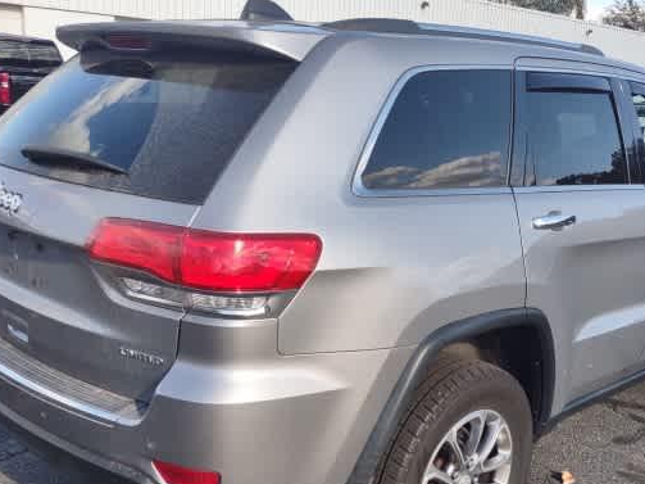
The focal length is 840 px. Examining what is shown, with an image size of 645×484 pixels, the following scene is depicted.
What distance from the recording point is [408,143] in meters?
2.66

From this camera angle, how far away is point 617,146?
3620 mm

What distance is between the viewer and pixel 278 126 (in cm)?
237

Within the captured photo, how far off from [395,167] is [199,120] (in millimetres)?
605

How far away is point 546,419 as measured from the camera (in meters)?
3.19

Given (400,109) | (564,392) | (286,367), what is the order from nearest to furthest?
(286,367) → (400,109) → (564,392)

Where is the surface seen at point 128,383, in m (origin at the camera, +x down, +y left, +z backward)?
(0.40, 0.55, -2.41)

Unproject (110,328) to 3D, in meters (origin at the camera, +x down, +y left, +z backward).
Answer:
(0.25, 0.60, -2.42)

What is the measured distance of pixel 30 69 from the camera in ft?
44.4

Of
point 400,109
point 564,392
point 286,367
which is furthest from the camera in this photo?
point 564,392

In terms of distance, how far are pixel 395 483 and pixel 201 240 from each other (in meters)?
0.97

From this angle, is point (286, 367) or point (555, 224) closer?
point (286, 367)

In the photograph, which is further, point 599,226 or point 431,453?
point 599,226

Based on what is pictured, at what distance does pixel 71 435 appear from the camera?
8.32 ft

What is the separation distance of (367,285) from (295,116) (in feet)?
1.70

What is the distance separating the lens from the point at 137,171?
8.15 feet

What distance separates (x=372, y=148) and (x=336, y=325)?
570 mm

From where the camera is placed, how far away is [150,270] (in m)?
2.28

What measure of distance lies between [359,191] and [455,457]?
3.33 feet

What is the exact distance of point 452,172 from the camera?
2797mm

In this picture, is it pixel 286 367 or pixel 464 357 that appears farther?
pixel 464 357

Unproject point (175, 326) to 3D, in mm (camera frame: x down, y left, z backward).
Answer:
(226, 390, -2250)

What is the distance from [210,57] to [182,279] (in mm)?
789
